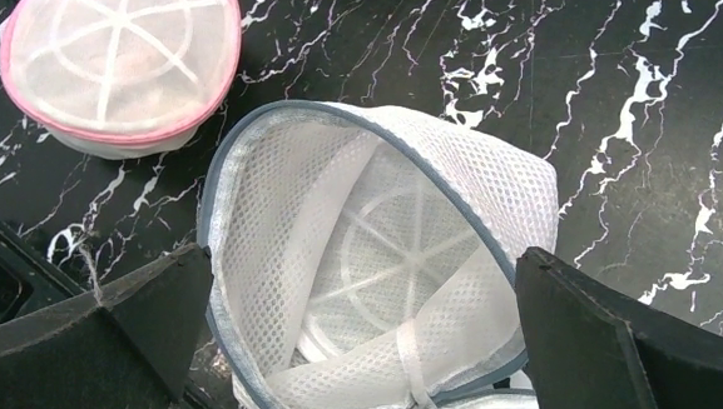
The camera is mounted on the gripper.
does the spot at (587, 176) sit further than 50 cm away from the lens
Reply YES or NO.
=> NO
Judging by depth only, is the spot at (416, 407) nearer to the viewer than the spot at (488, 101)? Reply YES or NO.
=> YES
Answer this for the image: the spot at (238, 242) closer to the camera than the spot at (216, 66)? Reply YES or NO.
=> YES
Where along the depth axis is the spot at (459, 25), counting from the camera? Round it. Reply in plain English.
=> The depth of the spot at (459, 25) is 40 cm.
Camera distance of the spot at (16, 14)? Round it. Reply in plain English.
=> In this image, the depth of the spot at (16, 14) is roughly 37 cm.
